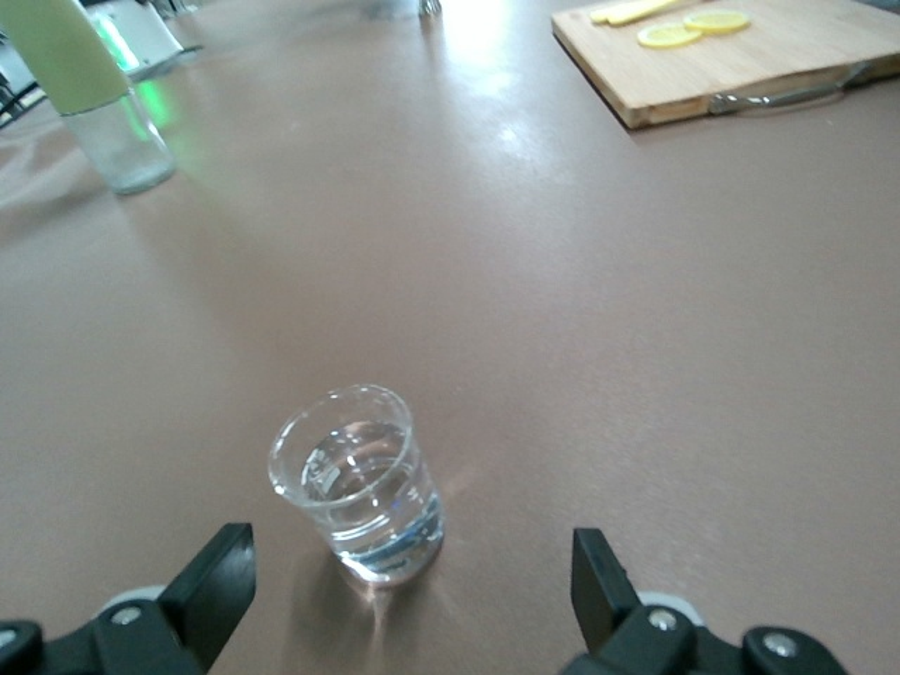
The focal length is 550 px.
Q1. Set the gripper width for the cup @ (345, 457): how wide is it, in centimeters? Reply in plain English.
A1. The cup @ (345, 457) is approximately 4.3 centimetres in width.

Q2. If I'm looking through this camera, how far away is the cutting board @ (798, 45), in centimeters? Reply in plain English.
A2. Measured from the camera, the cutting board @ (798, 45) is 43.8 centimetres away.

